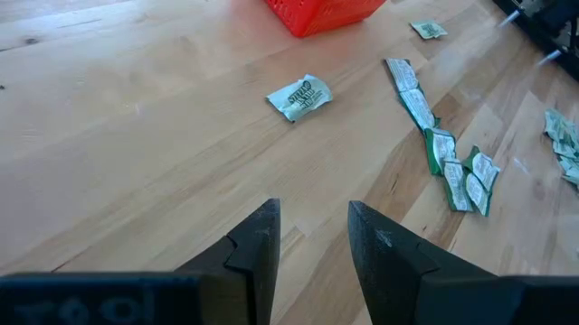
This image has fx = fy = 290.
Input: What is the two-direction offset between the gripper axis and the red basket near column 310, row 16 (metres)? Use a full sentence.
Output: Aligning the claw with the red basket near column 310, row 16 in the end effector's frame takes 0.006 m right and 0.091 m up.
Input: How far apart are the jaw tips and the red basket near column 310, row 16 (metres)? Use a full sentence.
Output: The distance from the fingertips to the red basket is 0.211 m.
